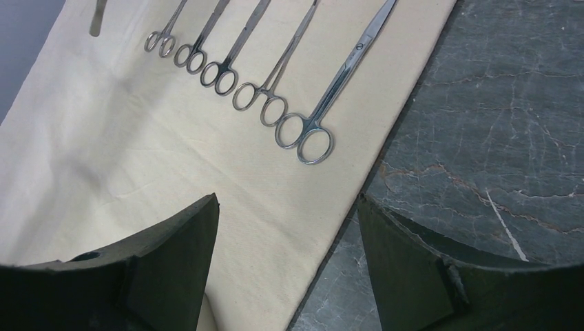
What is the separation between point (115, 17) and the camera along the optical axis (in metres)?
0.426

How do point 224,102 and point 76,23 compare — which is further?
point 76,23

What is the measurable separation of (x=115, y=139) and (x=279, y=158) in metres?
0.230

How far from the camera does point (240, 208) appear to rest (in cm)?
25.2

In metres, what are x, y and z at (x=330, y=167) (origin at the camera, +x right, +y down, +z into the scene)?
(0.030, 0.001, 0.224)

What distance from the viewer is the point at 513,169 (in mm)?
175

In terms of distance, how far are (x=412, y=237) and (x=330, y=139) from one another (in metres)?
0.145

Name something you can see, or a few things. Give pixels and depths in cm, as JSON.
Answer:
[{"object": "long scissors", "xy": [337, 76], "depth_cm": 24.0}]

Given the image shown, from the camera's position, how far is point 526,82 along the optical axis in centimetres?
18.3

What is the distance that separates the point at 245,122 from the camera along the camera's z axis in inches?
10.72

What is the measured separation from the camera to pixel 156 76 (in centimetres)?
34.8

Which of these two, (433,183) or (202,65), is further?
(202,65)

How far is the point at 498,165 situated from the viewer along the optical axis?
17.9 cm

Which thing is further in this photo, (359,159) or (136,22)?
(136,22)

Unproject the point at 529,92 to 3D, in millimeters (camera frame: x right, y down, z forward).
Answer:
(147, -46, 181)

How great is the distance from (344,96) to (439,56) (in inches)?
2.82

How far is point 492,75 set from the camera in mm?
192

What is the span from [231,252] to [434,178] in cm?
16.4
